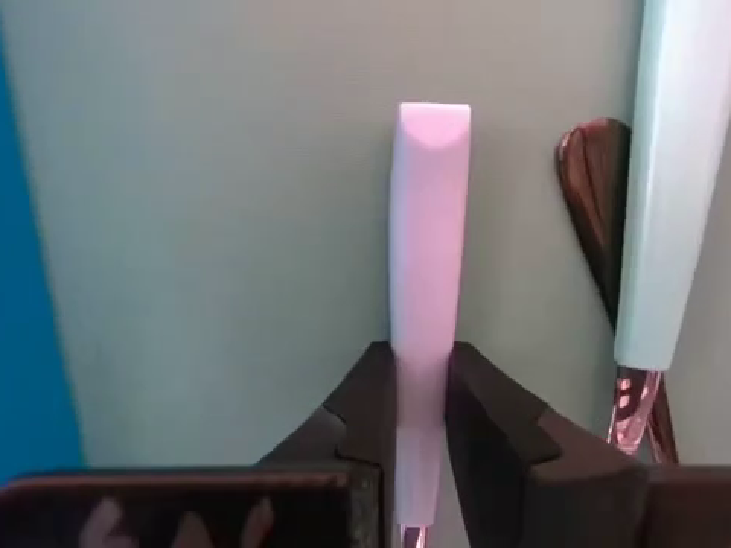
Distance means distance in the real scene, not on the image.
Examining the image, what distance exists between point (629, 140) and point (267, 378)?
8.3 cm

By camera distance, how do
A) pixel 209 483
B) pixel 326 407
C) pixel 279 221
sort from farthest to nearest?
pixel 279 221, pixel 326 407, pixel 209 483

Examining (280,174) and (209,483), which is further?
(280,174)

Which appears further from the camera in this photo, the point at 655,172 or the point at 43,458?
the point at 43,458

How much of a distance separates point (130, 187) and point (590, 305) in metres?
0.091

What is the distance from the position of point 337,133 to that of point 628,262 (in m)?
0.057

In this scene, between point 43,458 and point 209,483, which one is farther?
point 43,458

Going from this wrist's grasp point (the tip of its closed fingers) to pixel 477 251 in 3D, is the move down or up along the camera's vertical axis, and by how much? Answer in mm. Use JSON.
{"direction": "up", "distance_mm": 24}

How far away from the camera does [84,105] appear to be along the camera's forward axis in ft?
0.296

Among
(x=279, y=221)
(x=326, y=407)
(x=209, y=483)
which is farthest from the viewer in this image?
(x=279, y=221)

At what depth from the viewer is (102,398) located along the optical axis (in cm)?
10.4

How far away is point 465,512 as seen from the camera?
3.43 inches

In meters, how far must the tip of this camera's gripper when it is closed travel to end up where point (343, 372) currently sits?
0.018

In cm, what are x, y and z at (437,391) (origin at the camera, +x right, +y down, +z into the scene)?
(1.4, 2.2, 9.3)

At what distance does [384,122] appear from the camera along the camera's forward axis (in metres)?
0.091

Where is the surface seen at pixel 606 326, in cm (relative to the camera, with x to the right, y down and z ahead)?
(4.7, 1.0, 9.5)

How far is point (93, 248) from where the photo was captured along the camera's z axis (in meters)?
0.097

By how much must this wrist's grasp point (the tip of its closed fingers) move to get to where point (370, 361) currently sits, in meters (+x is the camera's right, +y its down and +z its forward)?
(-0.011, -0.003, -0.016)

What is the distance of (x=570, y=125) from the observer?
8.7 centimetres

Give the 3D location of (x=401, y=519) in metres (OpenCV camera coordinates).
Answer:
(0.007, 0.049, 0.098)

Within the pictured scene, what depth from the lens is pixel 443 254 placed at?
0.276ft

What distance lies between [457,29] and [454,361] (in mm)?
60

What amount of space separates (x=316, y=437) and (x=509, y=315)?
47 millimetres

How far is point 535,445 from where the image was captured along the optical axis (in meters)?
0.063

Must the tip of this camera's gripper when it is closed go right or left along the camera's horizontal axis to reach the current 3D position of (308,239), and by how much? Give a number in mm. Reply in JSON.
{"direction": "left", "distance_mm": 23}

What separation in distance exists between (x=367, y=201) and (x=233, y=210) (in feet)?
0.084

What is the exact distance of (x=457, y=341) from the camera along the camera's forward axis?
0.103 m
